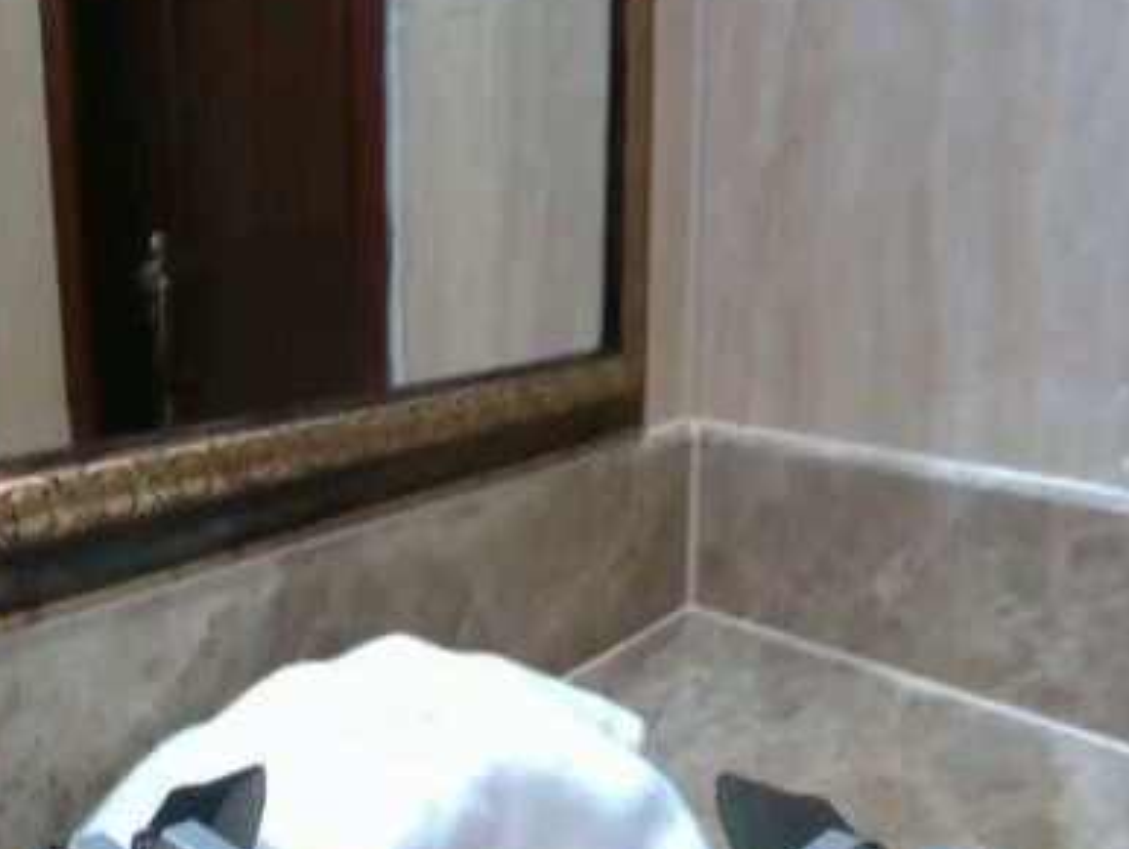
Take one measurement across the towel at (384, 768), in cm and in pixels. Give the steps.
Actual size ≈ 23.5 cm
Opposite edges: (140, 764), (660, 773)
Apparent size = √((660 − 140)² + (773 − 764)²) = 520 px
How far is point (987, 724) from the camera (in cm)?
63.8
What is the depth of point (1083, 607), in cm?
61.9
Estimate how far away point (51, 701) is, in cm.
42.7
